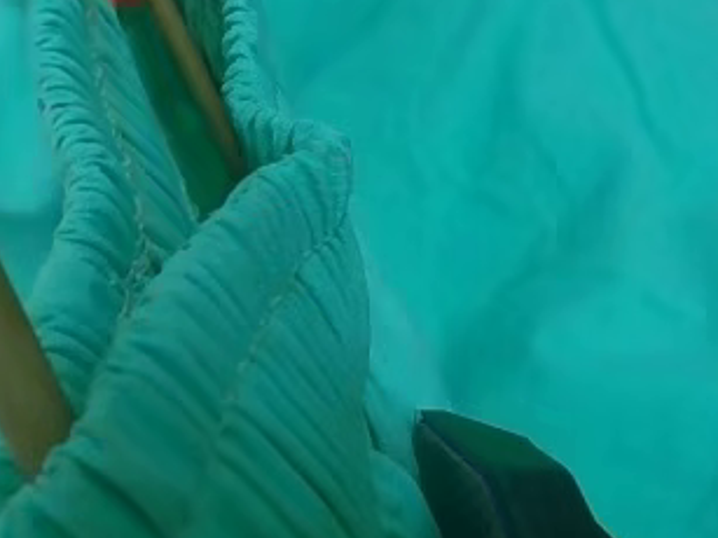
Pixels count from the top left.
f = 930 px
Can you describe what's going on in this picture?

A close-up shows bunched teal fabric with a gathered, ruffled edge and visible stitching. Two tan, stick-like objects appear on the left, one of them partly inside the folds, and a dark angular object sits at the bottom. Smoother teal material fills the right side.

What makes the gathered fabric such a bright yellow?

It's teal, not yellow.

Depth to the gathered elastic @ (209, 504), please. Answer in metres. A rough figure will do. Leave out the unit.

0.05

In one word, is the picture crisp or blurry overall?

Blurry

